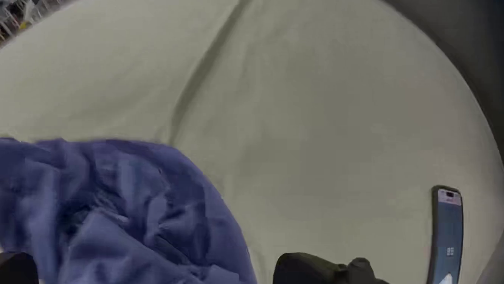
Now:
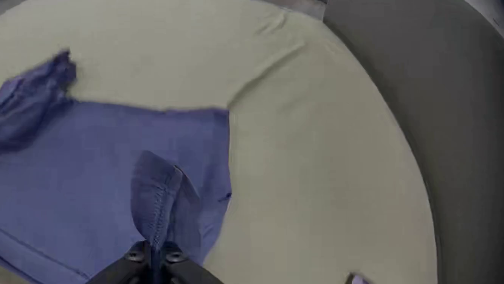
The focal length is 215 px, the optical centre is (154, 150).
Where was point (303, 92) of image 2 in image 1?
[286, 14]
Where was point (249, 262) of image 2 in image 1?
[320, 241]
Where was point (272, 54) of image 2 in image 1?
out of view
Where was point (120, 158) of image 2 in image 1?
moved
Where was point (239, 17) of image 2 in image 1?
out of view
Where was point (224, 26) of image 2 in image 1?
out of view
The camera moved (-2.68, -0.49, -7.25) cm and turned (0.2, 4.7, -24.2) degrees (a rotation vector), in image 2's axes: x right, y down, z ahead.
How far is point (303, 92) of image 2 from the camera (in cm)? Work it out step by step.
Same point in image 1: (286, 14)
Lens distortion: too large to triangulate
Estimated depth ≈ 42.1 cm
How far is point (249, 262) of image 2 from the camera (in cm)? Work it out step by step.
Same point in image 1: (320, 241)
Lens distortion: too large to triangulate
Estimated depth ≈ 22.6 cm
